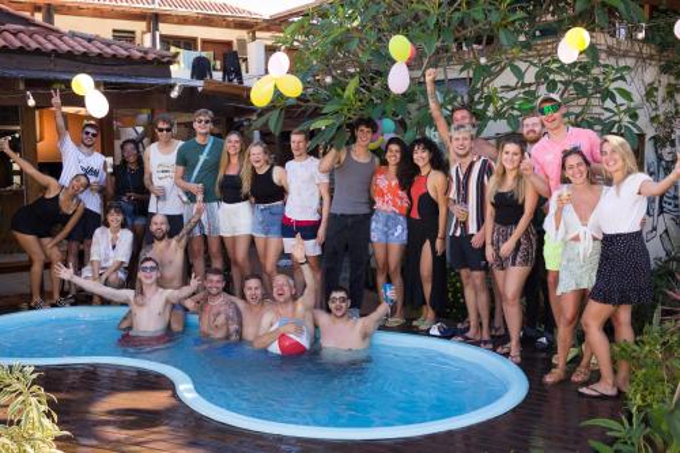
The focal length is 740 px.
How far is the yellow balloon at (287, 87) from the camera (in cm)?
644.1
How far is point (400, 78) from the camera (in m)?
6.375
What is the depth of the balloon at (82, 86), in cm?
748.0
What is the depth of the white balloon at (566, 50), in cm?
587.5
